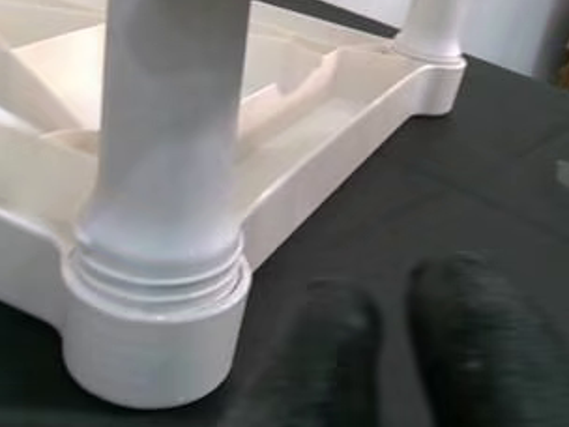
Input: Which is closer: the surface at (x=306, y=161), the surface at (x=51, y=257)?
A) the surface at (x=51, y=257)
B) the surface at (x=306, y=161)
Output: A
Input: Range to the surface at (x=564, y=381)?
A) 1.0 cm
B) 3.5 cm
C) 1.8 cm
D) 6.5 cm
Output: D
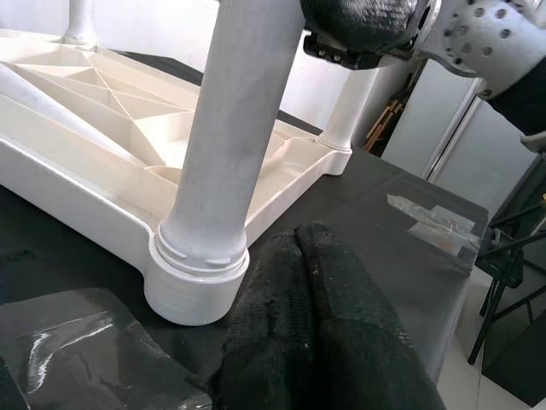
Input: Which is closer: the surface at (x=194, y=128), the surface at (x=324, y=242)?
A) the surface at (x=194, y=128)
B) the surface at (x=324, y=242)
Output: B
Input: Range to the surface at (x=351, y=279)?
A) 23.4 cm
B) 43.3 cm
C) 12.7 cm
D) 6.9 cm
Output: D
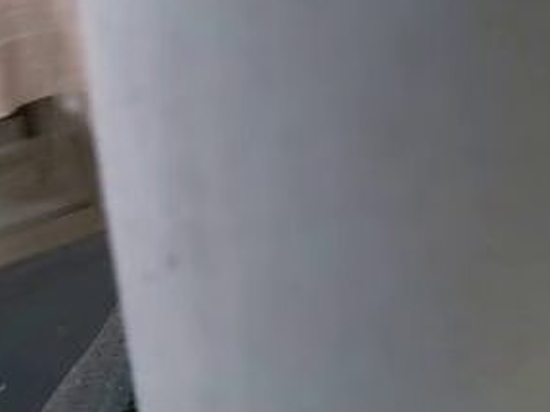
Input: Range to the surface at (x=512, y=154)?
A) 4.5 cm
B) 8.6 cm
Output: A
